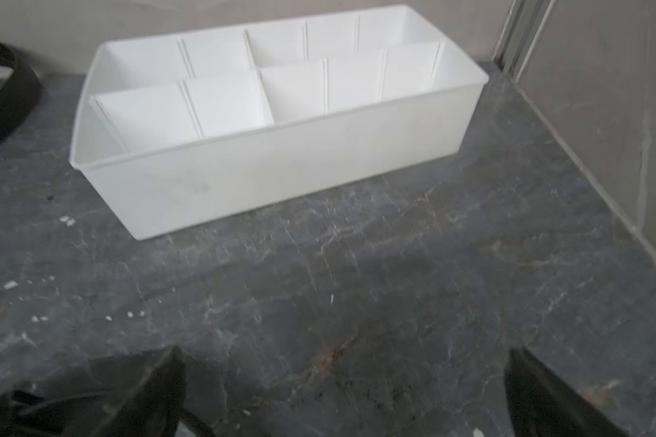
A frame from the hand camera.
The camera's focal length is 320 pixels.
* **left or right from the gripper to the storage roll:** left
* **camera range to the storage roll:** 32.9 cm
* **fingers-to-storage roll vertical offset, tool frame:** up 1.3 cm
